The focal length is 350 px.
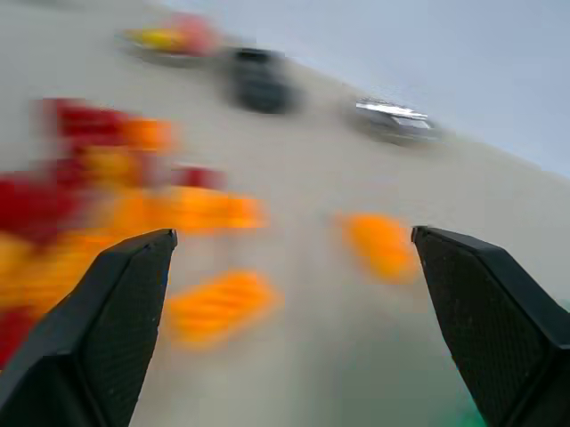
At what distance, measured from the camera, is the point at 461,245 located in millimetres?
79

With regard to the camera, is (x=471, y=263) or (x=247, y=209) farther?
(x=247, y=209)

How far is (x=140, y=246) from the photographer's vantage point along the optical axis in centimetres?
7.9

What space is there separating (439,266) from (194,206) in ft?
0.612

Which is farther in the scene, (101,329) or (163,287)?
(163,287)

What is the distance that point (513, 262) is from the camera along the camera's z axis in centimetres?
7.1

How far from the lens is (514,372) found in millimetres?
62

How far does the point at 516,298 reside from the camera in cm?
6.2

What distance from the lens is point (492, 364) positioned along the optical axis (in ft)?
0.219

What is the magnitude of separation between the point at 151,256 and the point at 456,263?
7.1 centimetres

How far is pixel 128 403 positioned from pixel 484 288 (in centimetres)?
7.4

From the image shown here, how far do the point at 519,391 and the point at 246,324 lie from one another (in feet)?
0.516

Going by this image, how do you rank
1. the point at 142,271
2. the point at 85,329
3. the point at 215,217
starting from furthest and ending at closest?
the point at 215,217
the point at 142,271
the point at 85,329

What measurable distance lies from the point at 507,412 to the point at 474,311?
1.8 centimetres

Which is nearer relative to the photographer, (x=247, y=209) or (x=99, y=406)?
(x=99, y=406)

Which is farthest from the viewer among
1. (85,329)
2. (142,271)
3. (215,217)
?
(215,217)

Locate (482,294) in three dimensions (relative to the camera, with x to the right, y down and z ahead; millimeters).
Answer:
(40, 16, 70)

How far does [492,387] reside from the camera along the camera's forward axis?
6.7 cm

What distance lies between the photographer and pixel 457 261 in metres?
0.080

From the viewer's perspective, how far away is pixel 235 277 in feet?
0.732

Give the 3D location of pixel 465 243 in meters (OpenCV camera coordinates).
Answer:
(0.042, 0.007, 0.079)

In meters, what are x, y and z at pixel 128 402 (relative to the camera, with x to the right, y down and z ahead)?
(-0.030, 0.038, 0.070)

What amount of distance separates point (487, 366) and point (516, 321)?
0.042 ft
